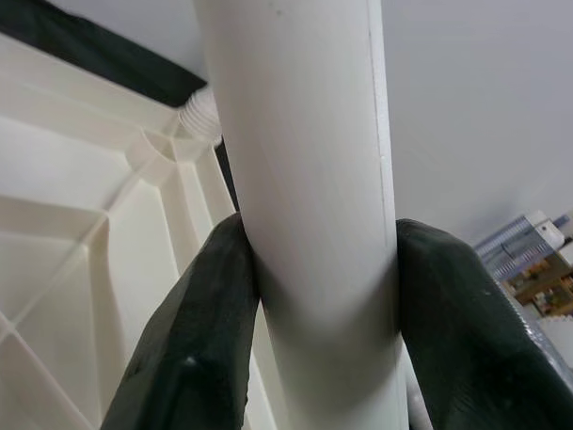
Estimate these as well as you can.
Now find how far the point at [447, 240] is from the point at [342, 83].
1) 4 cm
2) 5 cm
=> 1
Checking: how far is the point at [210, 275] from the point at [116, 221]?
1) 35 cm
2) 55 cm
3) 14 cm
4) 22 cm
=> 4
which is nearer, the point at [447, 240] or the point at [116, 221]
1) the point at [447, 240]
2) the point at [116, 221]
=> 1
How far does the point at [210, 275] lie from the point of view of this shot?
1) 3 cm
2) 27 cm
3) 7 cm
4) 13 cm
=> 3
